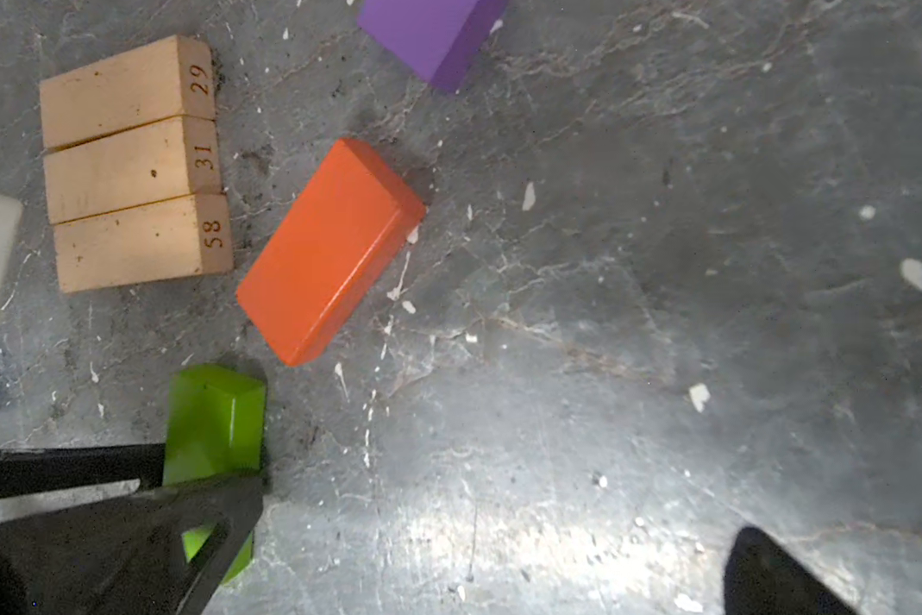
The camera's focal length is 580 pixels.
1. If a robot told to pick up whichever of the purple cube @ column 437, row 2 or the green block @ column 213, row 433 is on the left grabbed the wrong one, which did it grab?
The purple cube
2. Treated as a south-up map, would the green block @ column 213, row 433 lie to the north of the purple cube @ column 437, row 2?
Yes
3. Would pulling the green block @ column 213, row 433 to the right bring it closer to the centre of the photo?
Yes
